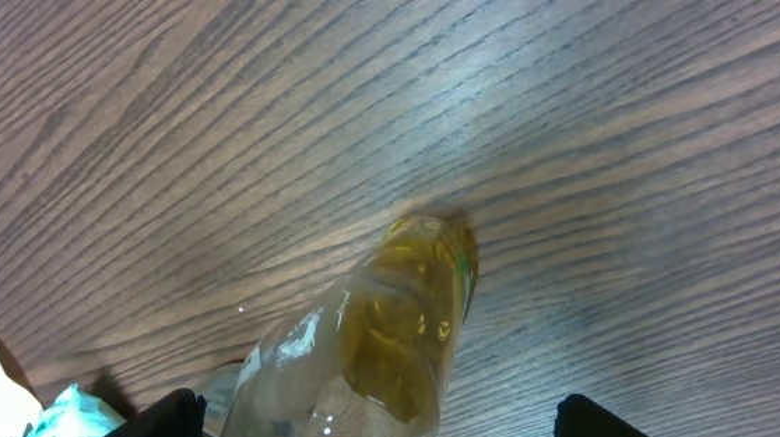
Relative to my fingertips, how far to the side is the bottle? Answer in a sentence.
The lateral move that lines the hand up with the bottle is 0.9 centimeters to the left.

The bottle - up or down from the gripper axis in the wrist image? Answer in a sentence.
Seen from the hand camera, aiming at the bottle calls for a shift up.

